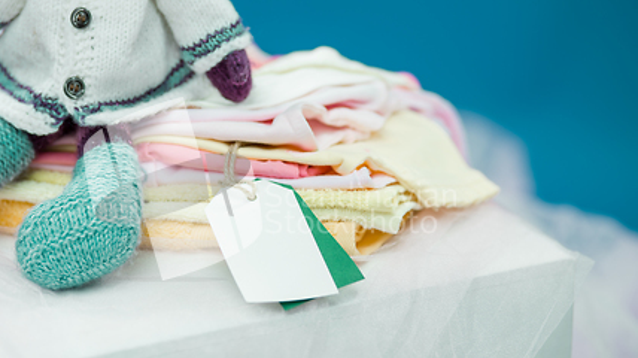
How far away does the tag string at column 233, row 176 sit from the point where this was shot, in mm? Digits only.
378
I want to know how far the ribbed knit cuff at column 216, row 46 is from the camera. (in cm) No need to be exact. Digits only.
38
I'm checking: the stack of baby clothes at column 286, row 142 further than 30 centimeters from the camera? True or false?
True
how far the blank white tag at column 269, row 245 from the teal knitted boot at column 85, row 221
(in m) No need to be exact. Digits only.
0.08
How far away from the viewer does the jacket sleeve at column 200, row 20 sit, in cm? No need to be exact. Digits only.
38
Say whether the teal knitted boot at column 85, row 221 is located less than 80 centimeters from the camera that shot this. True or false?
True
